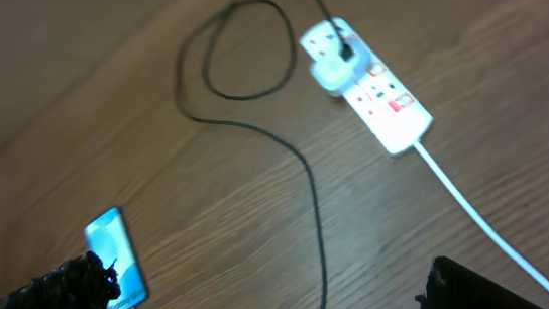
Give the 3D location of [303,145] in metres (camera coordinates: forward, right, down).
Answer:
(0.452, 0.039, -0.012)

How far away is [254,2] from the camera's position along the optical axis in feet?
1.726

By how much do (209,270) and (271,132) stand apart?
214 mm

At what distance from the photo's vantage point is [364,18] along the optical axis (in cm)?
45.7

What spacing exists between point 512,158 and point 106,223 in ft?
1.890

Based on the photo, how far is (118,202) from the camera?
1.772 feet

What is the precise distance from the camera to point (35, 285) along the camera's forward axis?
2.72 inches

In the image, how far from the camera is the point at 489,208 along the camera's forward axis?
0.363 meters

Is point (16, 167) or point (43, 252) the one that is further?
point (16, 167)

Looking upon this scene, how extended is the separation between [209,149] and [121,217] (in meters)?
0.188

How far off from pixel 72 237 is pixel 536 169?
26.74 inches

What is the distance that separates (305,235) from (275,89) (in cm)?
21.3

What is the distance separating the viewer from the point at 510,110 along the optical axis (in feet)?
1.231

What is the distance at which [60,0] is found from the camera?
0.504 m

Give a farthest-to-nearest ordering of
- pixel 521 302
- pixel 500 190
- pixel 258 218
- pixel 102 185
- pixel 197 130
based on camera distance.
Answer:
pixel 102 185 → pixel 197 130 → pixel 258 218 → pixel 500 190 → pixel 521 302

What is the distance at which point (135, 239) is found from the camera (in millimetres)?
514

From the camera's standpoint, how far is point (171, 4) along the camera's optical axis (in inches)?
23.18

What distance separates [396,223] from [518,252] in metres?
0.123

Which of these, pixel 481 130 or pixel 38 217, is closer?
pixel 481 130

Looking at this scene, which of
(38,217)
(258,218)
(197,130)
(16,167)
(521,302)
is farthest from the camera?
(16,167)

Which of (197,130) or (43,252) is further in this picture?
(43,252)

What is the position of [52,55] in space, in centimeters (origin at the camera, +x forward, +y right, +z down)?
(57.1, -39.4, -17.7)

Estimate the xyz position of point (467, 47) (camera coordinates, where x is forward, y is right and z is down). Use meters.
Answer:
(0.404, 0.239, -0.132)
